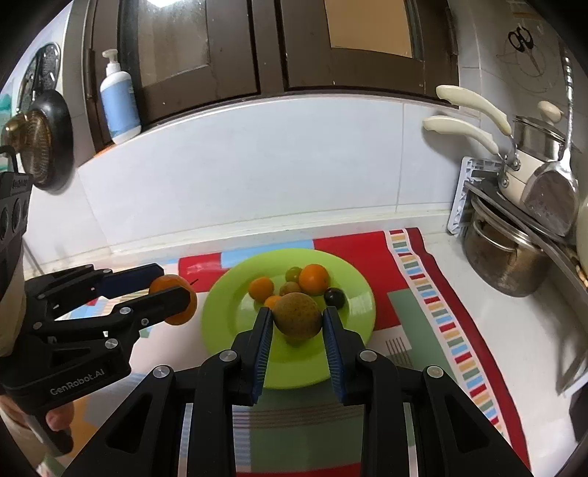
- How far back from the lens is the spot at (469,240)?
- Looks like 31.2cm.
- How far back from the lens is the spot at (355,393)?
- Looks like 6.3cm.
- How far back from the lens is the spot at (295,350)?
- Looks like 23.5cm.
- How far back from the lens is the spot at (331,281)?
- Looks like 30.7cm.
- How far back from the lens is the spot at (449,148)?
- Looks like 30.4cm.
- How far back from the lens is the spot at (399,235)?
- Looks like 36.6cm.
